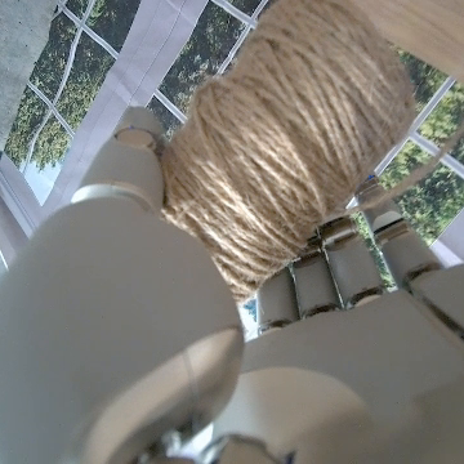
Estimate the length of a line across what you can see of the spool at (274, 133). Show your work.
Actual size ≈ 6.0 cm
Edge pixels: (211, 78), (350, 199)
Size in pixels = √((350 - 211)² + (199 - 78)²) = 184 px
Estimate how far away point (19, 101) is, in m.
0.778
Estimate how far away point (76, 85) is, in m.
0.693
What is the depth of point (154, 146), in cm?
9.7
